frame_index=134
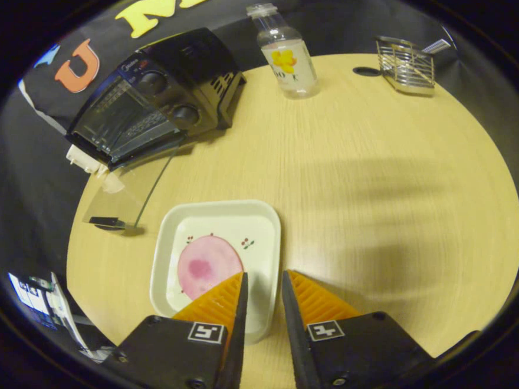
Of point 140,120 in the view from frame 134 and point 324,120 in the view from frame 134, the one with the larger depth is point 140,120 in the view from frame 134.
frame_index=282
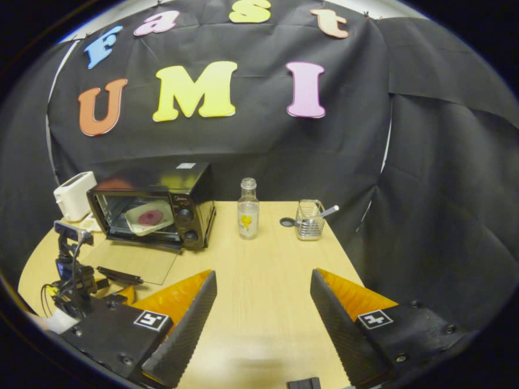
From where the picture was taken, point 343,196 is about 0.877 m away.
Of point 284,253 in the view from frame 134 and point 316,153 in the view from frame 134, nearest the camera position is point 284,253 in the view from frame 134.
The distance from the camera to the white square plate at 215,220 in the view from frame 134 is 0.195 m.
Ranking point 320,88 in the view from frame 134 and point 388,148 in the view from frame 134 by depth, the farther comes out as point 320,88 in the view from frame 134.
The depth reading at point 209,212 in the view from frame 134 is 0.198 m.
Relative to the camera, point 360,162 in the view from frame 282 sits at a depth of 0.797 m.
